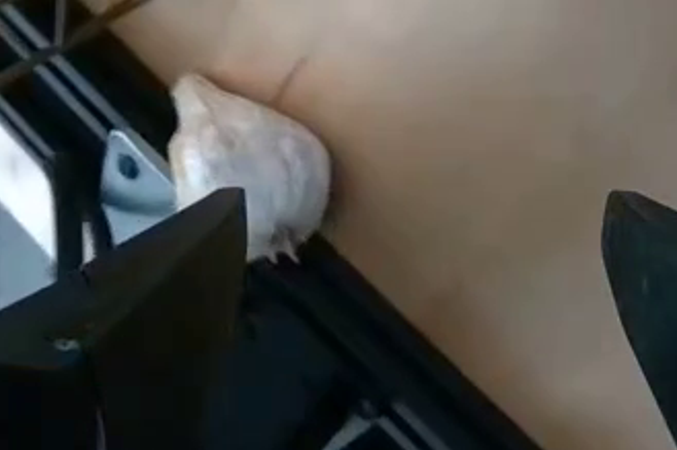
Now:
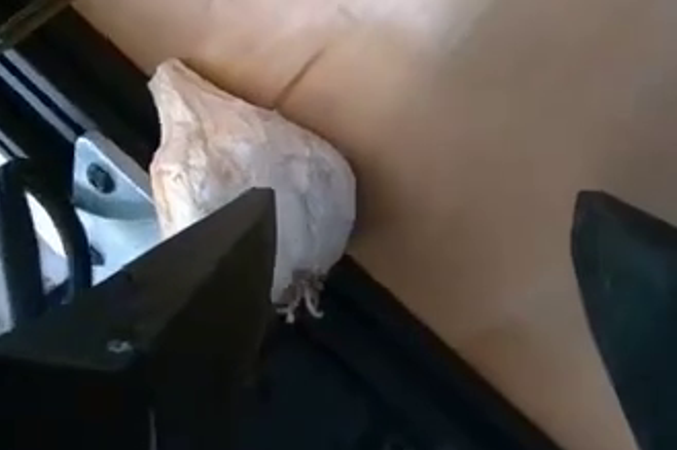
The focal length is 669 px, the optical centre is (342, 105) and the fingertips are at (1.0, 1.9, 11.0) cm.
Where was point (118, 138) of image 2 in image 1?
[143, 132]
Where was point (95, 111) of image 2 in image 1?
[126, 111]
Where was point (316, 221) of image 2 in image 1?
[297, 183]
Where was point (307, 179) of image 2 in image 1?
[292, 153]
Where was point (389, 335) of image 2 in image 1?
[353, 299]
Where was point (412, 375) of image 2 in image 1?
[369, 332]
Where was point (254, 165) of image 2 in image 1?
[252, 137]
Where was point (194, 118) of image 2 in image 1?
[206, 109]
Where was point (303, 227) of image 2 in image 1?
[287, 185]
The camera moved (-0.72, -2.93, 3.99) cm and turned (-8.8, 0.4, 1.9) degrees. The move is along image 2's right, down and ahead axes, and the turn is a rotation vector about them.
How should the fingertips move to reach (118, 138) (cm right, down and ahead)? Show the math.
In image 1: (143, 132)
Lens distortion: small
With the camera's turn undone = (143, 132) rotated by (8.8, -0.4, -1.9) degrees = (136, 36)
Parallax in y = 36 − 138 = -102 px
Pixels from centre = 36 − 105 = -69 px
Depth = (focal length × move down − pixels from centre × move ahead) / parallax = (669 × (-2.93) − (-69) × 3.99) / (-102) = (-1960.17 − (-275.31)) / (-102) = -1684.86 / (-102) = 16.5 cm
Right of the camera = (x − centre x) × depth / focal length = (118 − 342) × 16.5 / 669 = -5.5 cm
Down from the camera = (y − centre y) × depth / focal length = (138 − 105) × 16.5 / 669 = 0.8 cm
Offset = (right, down, depth) − fingertips = (-5.5, 0.8, 16.5) − (1.0, 1.9, 11.0) = (-6.5, -1.1, 5.5) cm
Between the fingers? no
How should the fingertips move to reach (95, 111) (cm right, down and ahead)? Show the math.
In image 1: (126, 111)
Lens distortion: small
With the camera's turn undone = (126, 111) rotated by (8.8, -0.4, -1.9) degrees = (117, 15)
Parallax in y = 15 − 111 = -96 px
Pixels from centre = 15 − 105 = -90 px
Depth = (focal length × move down − pixels from centre × move ahead) / parallax = (669 × (-2.93) − (-90) × 3.99) / (-96) = (-1960.17 − (-359.1)) / (-96) = -1601.07 / (-96) = 16.7 cm
Right of the camera = (x − centre x) × depth / focal length = (95 − 342) × 16.7 / 669 = -6.2 cm
Down from the camera = (y − centre y) × depth / focal length = (111 − 105) × 16.7 / 669 = 0.1 cm
Offset = (right, down, depth) − fingertips = (-6.2, 0.1, 16.7) − (1.0, 1.9, 11.0) = (-7.2, -1.8, 5.7) cm
Between the fingers? no
